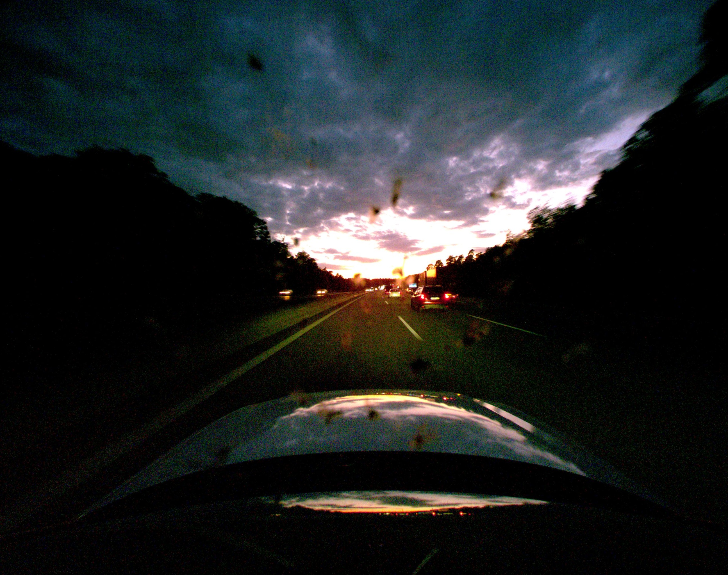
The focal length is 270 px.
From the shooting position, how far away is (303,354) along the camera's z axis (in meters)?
6.37

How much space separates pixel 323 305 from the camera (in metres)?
19.5

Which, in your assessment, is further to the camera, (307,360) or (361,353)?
(361,353)

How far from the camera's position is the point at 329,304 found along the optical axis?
22120mm

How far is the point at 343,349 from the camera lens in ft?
22.5

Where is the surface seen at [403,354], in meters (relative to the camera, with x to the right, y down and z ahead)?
(0.78, 1.57, 6.28)

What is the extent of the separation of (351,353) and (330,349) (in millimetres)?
726

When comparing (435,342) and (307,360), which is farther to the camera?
(435,342)

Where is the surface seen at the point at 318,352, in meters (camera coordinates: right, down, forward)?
(-1.23, 1.59, 6.60)

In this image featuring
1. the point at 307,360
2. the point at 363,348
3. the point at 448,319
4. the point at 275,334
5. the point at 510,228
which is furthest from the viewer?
the point at 510,228

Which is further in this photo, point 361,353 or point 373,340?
point 373,340

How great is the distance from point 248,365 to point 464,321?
30.0ft

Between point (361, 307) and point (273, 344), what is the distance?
1437cm

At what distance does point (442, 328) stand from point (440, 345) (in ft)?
10.3

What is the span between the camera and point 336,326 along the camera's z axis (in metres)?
11.2

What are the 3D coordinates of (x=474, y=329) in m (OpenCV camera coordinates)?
(3.76, 1.53, 9.72)

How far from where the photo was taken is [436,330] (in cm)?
960

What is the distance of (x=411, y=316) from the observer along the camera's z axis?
14683 mm

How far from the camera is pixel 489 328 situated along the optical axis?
32.4 ft

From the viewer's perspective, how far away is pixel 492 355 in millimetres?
6102

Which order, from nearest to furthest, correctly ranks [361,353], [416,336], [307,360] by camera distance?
[307,360]
[361,353]
[416,336]

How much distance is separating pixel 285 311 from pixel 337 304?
48.4ft

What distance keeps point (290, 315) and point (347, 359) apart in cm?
659
